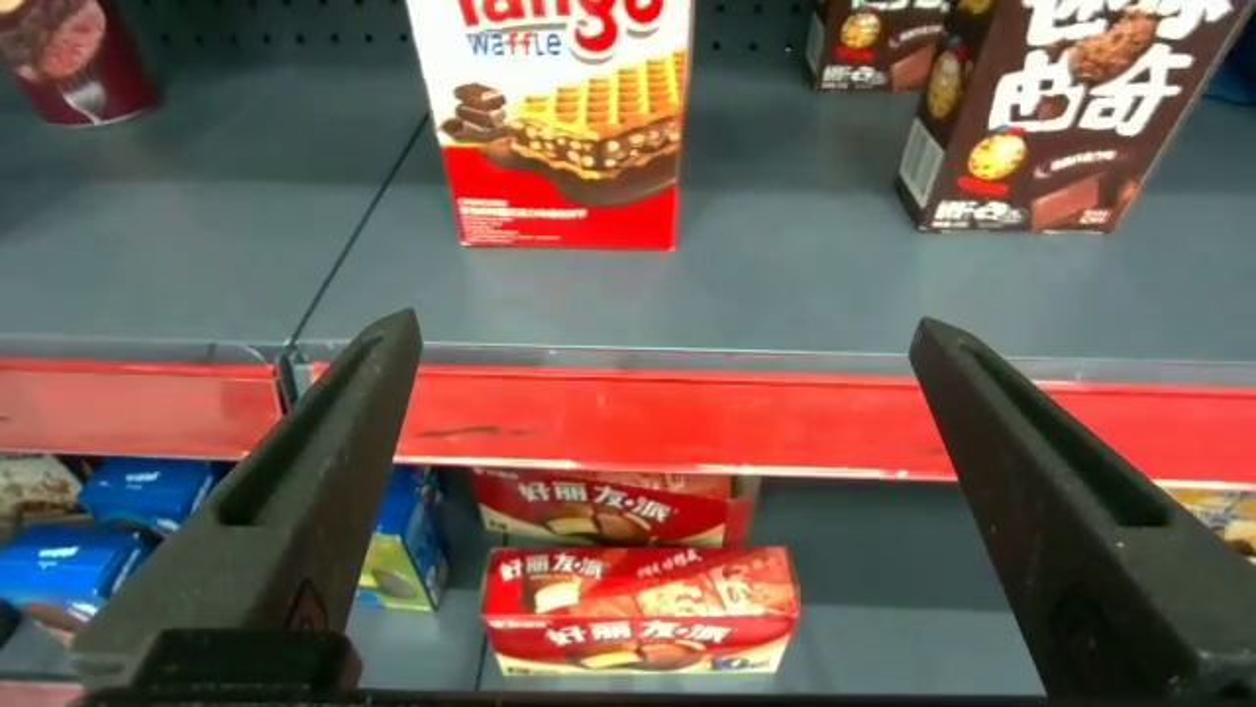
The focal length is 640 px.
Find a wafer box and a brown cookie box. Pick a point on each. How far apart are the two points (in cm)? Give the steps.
Wafer box: pixel (560, 118), depth ~ 25.8 cm
Brown cookie box: pixel (1062, 108), depth ~ 26.0 cm
Offset in the image plane ~ 20.5 cm
Depth offset = 26.0 - 25.8 = 0.2 cm
Total distance = sqrt(offset in the image plane**2 + depth offset**2) = sqrt(20.5**2 + 0.2**2) = 20.5 cm
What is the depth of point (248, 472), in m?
0.08
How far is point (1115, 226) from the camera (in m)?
0.30
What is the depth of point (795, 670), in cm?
56.4
